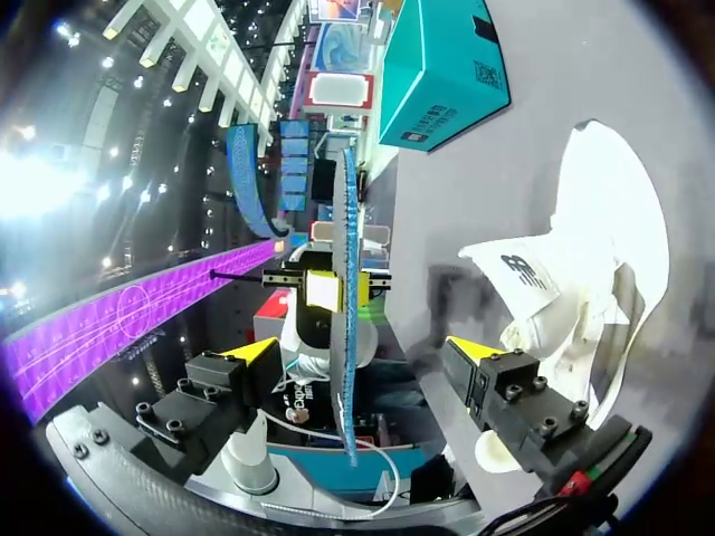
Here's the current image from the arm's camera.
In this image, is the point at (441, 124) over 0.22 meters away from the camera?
Yes
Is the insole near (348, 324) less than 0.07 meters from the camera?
No
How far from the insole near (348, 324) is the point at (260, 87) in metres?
9.29
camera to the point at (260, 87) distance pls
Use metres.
6.22
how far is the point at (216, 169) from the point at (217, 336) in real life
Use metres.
5.42
